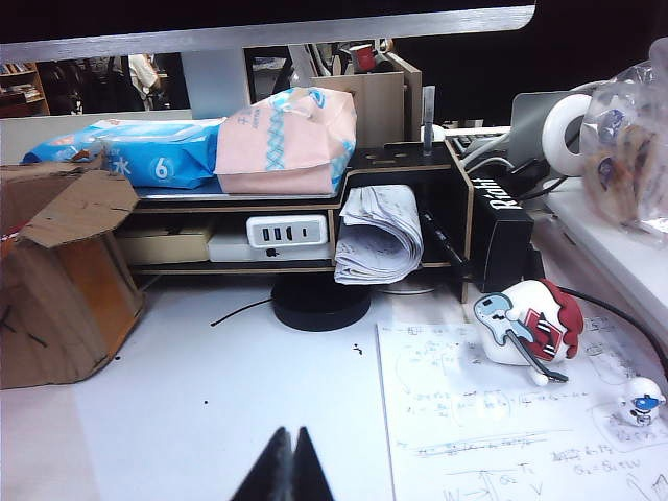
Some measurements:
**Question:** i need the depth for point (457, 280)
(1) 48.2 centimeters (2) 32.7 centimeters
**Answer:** 1

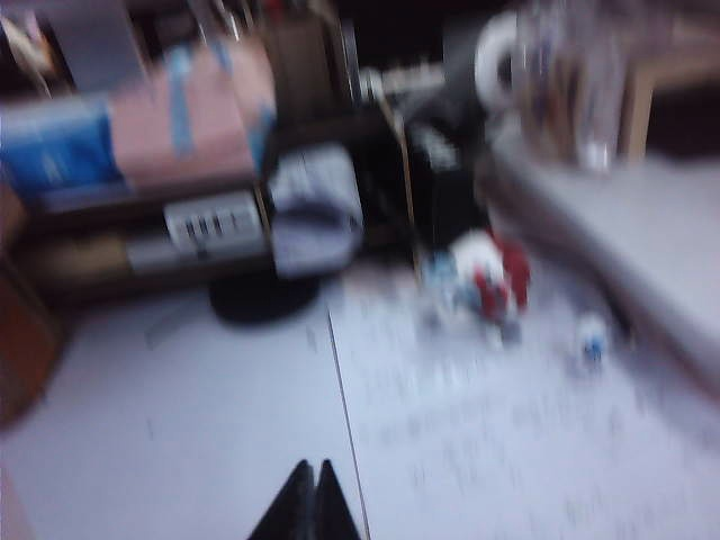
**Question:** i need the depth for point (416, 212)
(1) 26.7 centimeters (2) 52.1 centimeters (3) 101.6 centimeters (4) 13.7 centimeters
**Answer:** 2

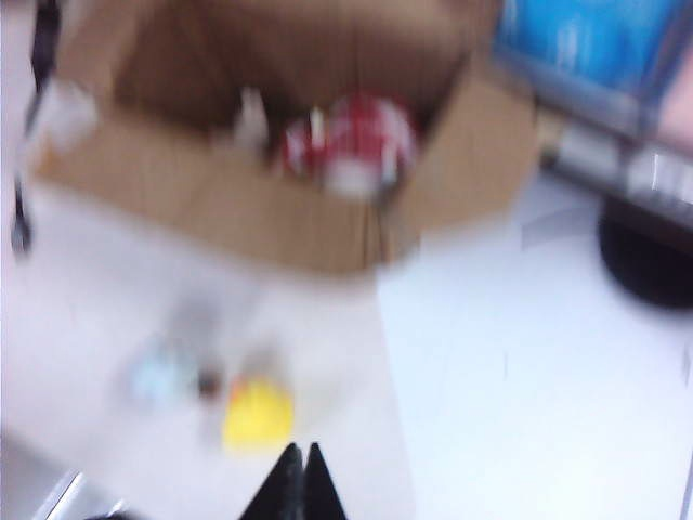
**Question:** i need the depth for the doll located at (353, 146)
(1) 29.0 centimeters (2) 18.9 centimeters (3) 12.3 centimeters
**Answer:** 1

